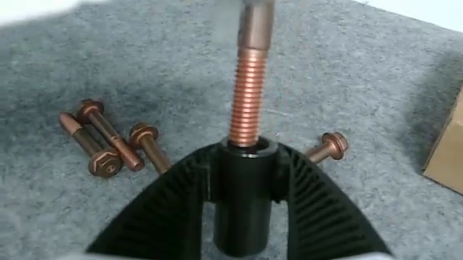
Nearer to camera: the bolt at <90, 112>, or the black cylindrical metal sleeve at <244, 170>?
the black cylindrical metal sleeve
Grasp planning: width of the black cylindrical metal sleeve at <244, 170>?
about 1.7 cm
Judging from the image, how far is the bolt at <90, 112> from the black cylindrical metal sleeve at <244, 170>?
about 19.9 cm
